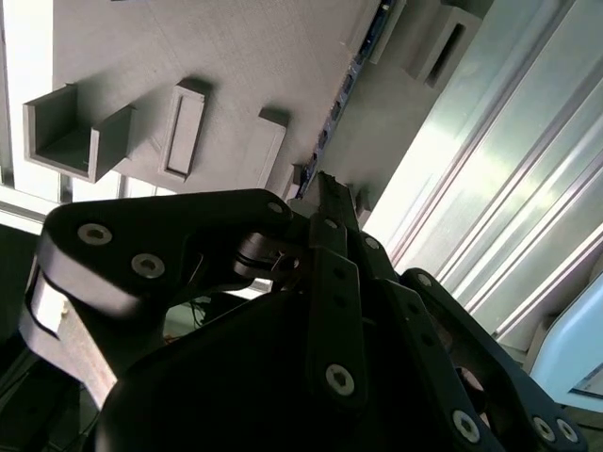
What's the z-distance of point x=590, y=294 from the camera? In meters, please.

0.249 m

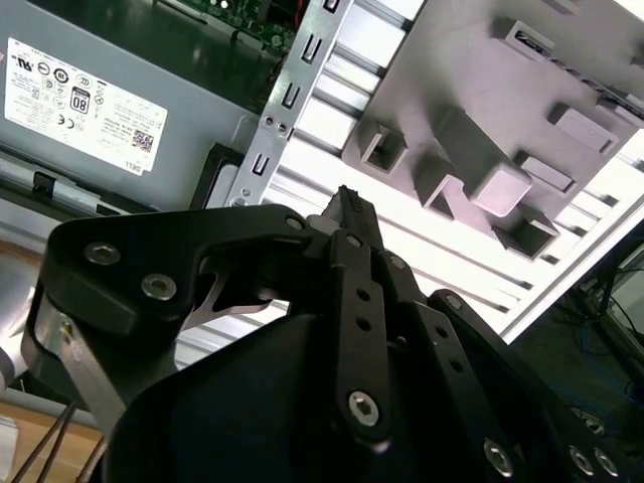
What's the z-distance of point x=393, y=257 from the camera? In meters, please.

0.127 m

